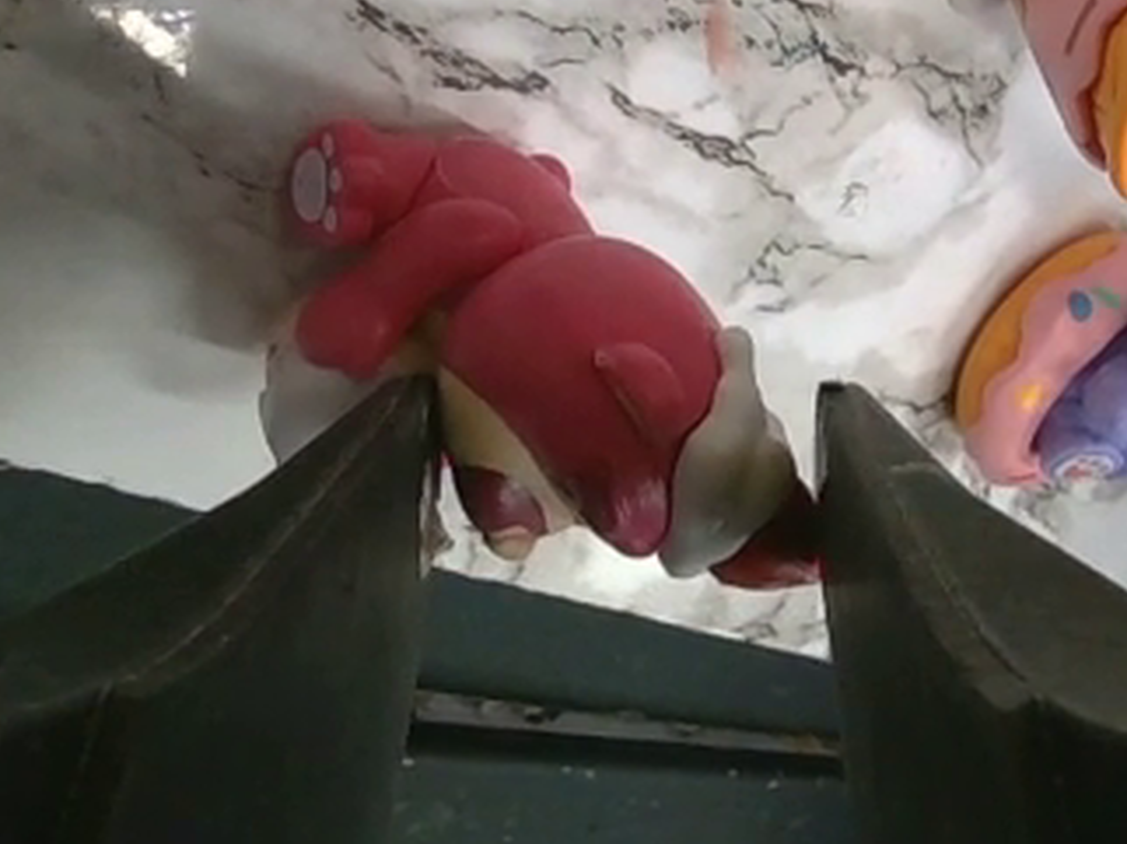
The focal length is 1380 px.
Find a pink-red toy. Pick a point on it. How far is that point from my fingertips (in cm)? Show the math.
Where the fingertips would meet: pixel (622, 421), depth ≈ 14.9 cm
Pink-red toy: pixel (596, 397), depth ≈ 13.7 cm
Ahead = object depth - fingertip depth = 13.7 - 14.9 = -1.2 cm
Right of the fingertips ≈ -0.2 cm
Down from the fingertips ≈ -0.4 cm
Distance = sqrt(ahead^2 + right^2 + down^2) = sqrt((-1.2)^2 + (-0.2)^2 + (-0.4)^2) = 1.3 cm
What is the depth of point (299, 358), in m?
0.153
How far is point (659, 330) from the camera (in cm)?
14.2
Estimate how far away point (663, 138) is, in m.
0.193
